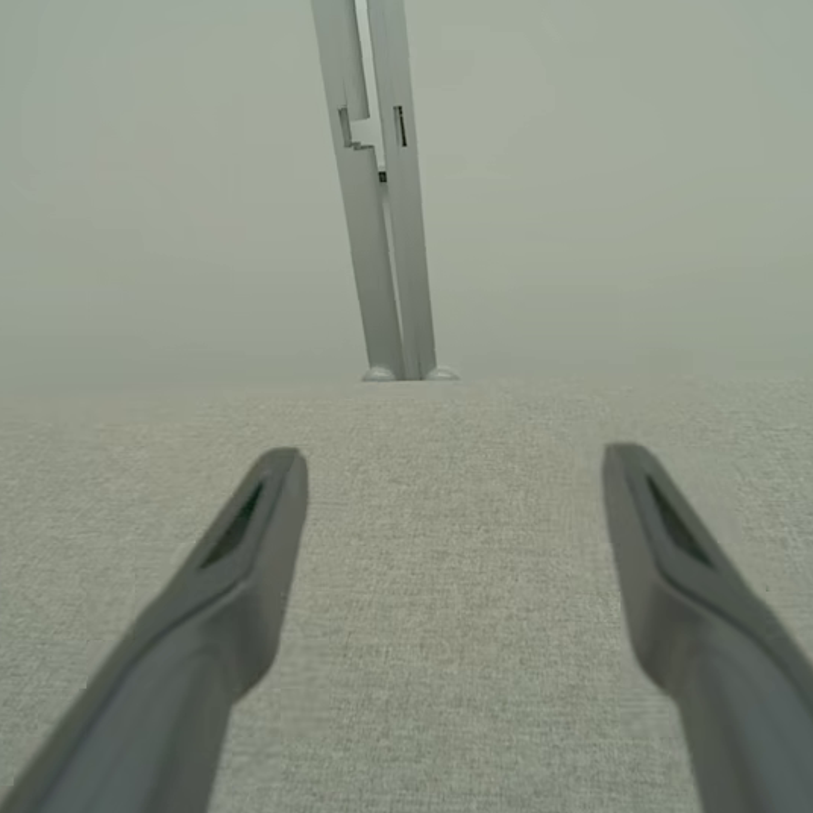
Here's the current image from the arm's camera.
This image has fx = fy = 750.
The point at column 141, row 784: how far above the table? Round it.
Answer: ~0.15 meters
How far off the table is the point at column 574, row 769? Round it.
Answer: ~0.00 meters
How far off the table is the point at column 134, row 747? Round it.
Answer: ~0.15 meters
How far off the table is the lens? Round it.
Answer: ~0.20 meters
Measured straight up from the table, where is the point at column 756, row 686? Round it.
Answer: ~0.14 meters
